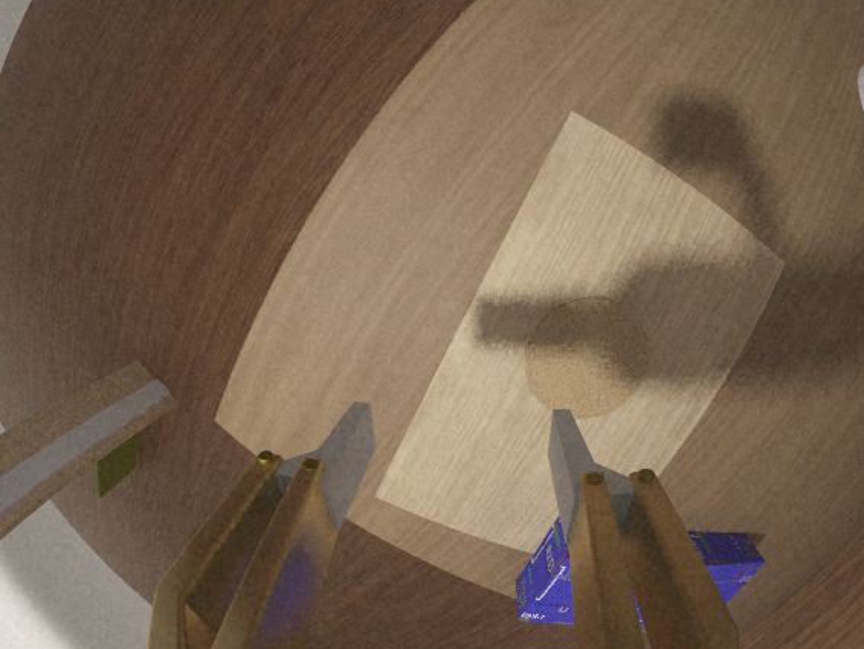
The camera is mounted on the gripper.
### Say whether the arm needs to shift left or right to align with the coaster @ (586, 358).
right

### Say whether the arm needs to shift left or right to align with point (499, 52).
right

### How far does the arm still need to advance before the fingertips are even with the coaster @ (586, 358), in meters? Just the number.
0.123

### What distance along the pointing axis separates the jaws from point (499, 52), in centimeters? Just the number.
13.9

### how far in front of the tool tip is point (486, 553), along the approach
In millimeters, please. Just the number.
116

